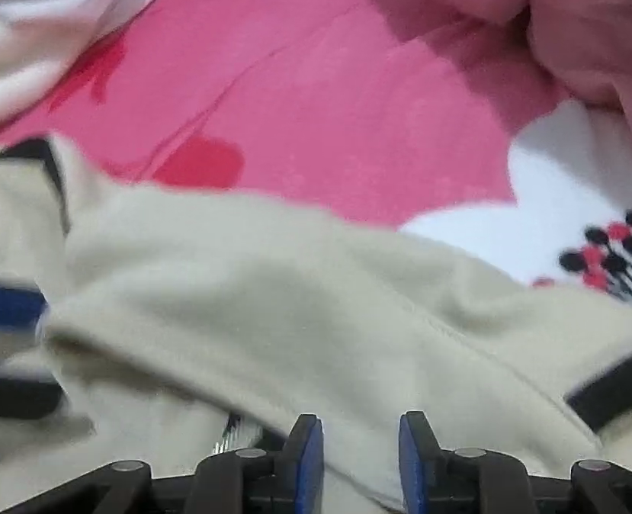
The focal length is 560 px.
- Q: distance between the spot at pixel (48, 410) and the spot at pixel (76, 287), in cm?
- About 4.3 centimeters, straight-line.
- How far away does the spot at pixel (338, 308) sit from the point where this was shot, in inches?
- Around 6.0 inches.
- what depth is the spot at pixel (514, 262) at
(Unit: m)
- Looks like 0.203 meters.
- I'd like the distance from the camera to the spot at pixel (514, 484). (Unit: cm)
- I'd estimate 8.0 centimeters.
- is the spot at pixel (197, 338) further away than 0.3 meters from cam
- No
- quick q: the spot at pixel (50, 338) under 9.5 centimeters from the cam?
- No
